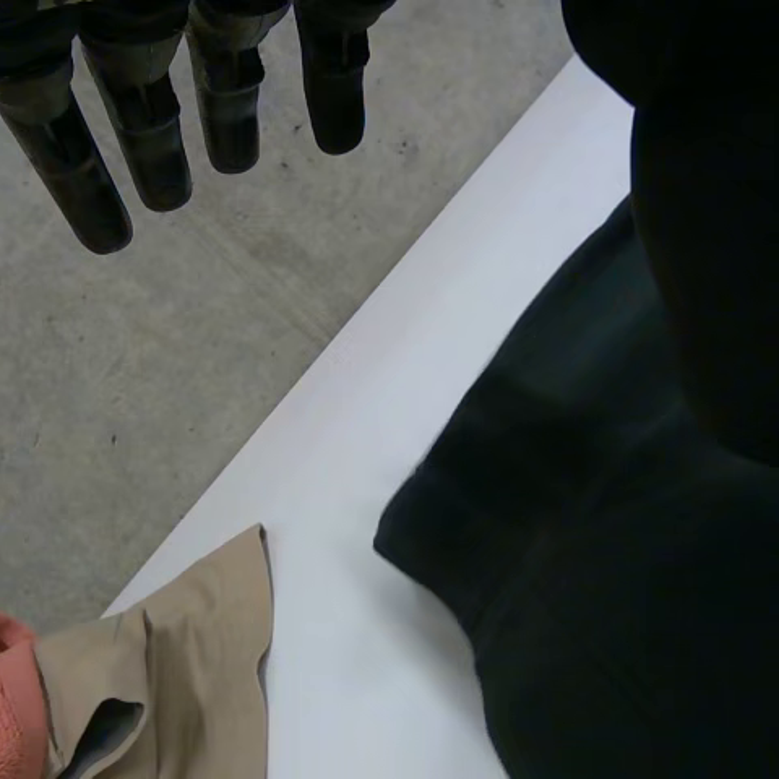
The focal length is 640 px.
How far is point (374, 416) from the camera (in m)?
0.433
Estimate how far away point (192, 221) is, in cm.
60.2
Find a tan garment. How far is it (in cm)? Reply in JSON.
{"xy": [135, 721], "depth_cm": 27.4}
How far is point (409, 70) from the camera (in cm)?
66.8
